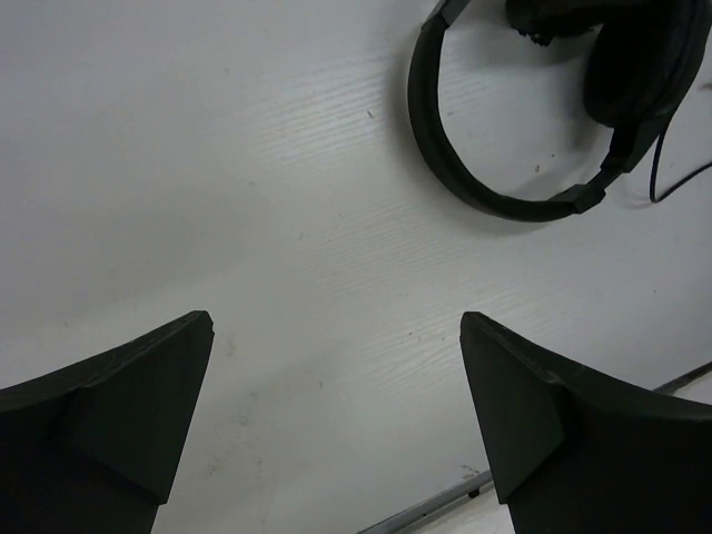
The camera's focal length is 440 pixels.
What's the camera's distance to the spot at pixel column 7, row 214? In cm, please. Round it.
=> 24 centimeters
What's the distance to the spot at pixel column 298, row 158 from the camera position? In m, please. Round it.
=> 0.27 meters
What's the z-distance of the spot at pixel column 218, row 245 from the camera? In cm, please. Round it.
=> 27 centimeters
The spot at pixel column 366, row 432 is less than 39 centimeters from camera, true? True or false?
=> True
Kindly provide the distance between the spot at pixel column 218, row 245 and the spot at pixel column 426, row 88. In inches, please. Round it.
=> 6 inches
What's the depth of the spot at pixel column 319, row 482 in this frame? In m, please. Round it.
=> 0.30 meters
